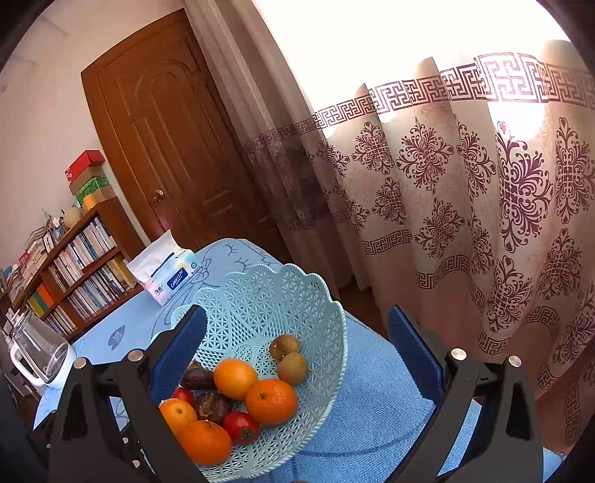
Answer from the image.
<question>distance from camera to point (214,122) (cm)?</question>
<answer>~112.6 cm.</answer>
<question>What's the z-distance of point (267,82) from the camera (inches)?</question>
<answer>~28.8 in.</answer>
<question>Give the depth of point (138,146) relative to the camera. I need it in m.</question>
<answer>~1.023 m.</answer>
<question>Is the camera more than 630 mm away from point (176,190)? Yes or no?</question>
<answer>Yes.</answer>
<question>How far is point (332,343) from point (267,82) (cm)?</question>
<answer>~91.9 cm.</answer>
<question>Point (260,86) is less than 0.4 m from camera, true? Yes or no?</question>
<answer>No.</answer>
